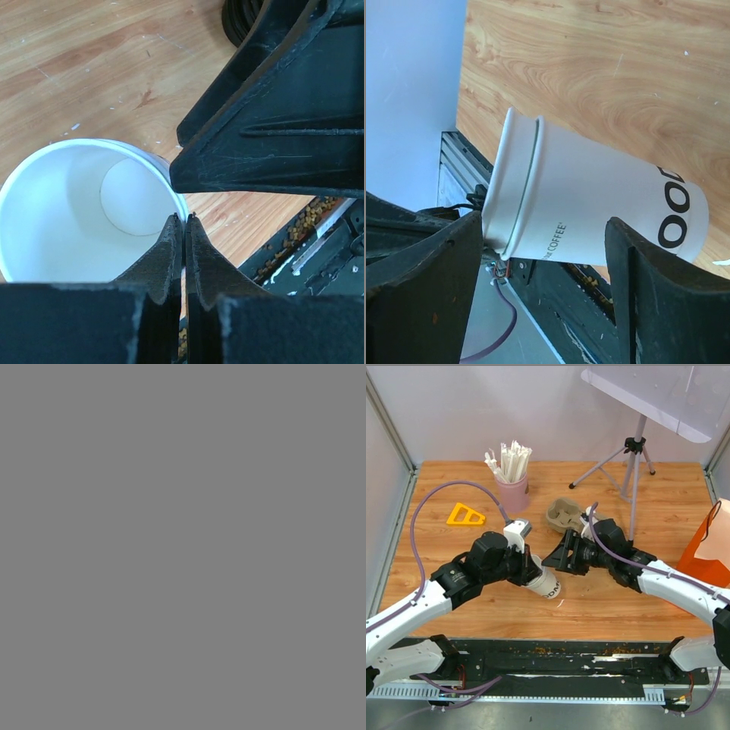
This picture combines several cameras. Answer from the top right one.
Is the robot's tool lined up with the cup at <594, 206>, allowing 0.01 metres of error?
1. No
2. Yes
1
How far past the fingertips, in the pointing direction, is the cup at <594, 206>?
0.016 metres
